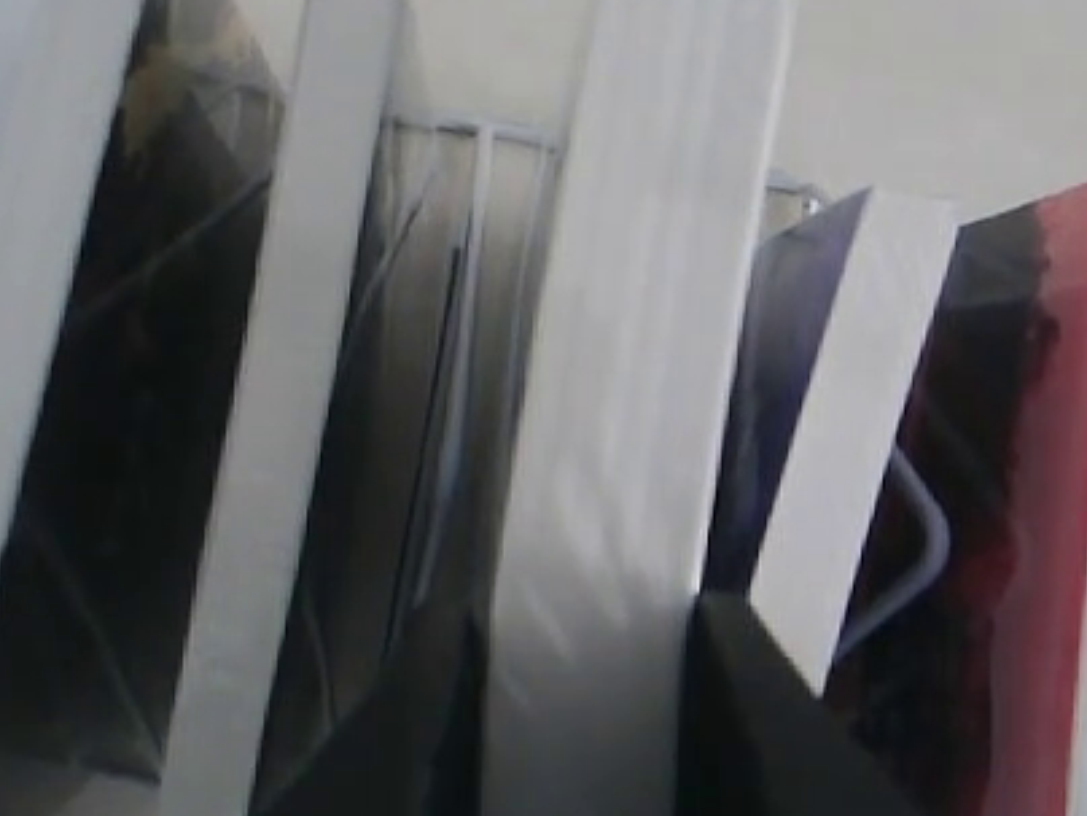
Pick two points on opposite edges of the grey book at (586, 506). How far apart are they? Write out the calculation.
True size ≈ 1.6 cm
Edge pixels: (507, 495), (705, 523)
Size in pixels = √((705 − 507)² + (523 − 495)²) = 200 px
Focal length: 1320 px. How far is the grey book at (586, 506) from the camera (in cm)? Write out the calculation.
Distance = focal length × true size ÷ size in pixels = 1320 × 1.6 ÷ 200 = 10.6 cm
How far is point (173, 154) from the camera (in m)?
0.184
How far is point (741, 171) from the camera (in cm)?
10.8
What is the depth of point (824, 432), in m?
0.162
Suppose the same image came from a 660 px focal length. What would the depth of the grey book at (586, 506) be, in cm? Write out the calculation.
Distance = focal length × true size ÷ size in pixels = 660 × 1.6 ÷ 200 = 5.3 cm
